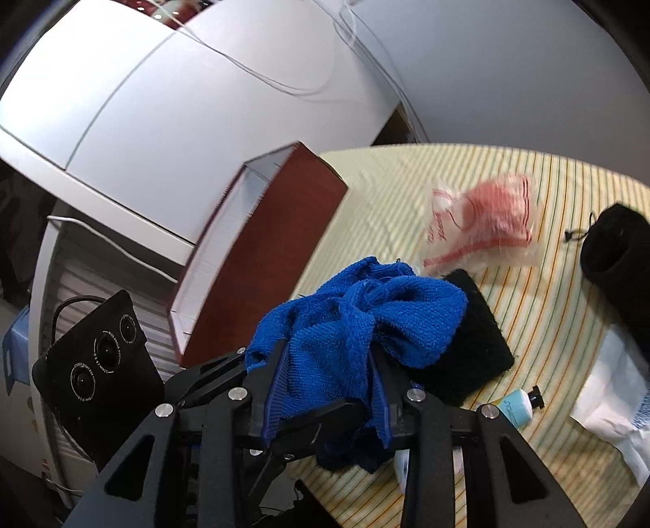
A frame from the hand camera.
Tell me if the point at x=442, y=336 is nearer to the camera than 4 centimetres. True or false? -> false
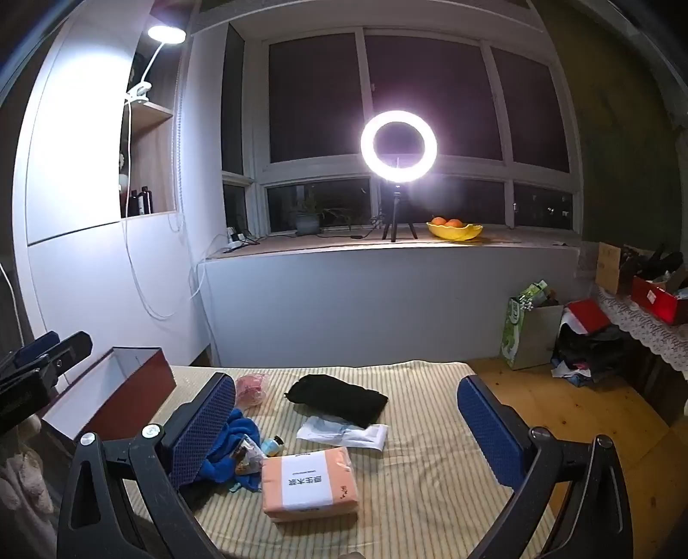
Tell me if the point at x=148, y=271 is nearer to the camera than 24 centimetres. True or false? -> false
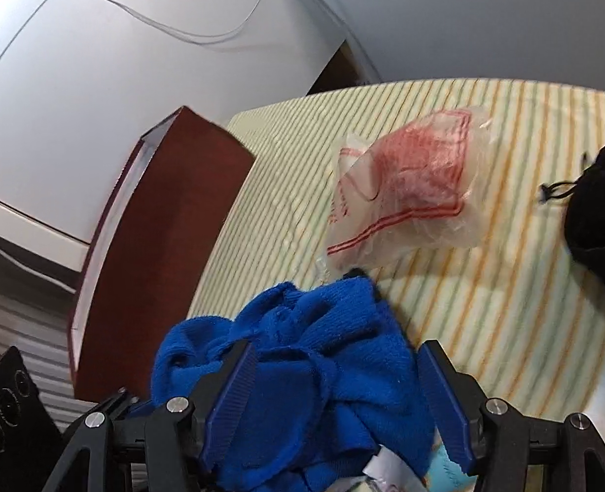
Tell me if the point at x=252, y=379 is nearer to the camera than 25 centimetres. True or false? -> true
